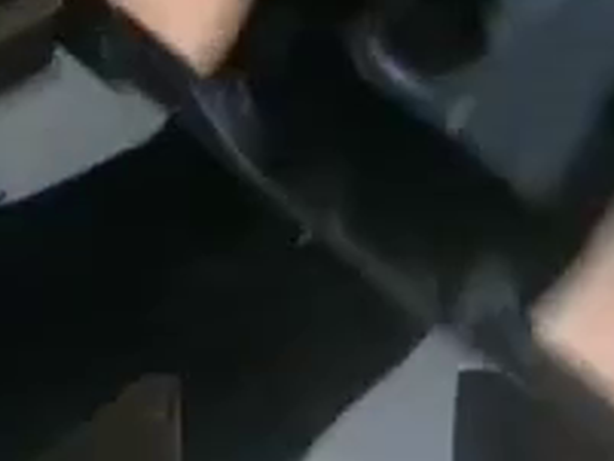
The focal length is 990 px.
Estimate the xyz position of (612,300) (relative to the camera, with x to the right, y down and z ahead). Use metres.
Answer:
(0.069, 0.016, 0.230)

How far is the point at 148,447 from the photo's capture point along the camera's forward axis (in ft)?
0.271

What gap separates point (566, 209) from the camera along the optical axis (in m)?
0.194

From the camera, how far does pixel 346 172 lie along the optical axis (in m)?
0.225

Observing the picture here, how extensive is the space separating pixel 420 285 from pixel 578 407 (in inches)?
2.48

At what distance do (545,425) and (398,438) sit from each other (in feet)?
4.052

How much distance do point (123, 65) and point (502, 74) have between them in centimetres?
12.2

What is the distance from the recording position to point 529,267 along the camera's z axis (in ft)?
0.655

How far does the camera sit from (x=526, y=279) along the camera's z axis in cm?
20.0

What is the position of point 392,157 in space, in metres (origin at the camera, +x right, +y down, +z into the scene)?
(0.019, -0.016, 0.222)

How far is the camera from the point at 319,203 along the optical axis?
22.7 cm

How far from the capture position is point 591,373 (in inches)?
9.57

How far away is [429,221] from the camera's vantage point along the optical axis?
219mm

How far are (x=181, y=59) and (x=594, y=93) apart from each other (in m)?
0.121

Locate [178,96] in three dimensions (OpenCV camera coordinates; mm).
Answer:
(-36, -38, 277)

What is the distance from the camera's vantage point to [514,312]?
20.5 cm
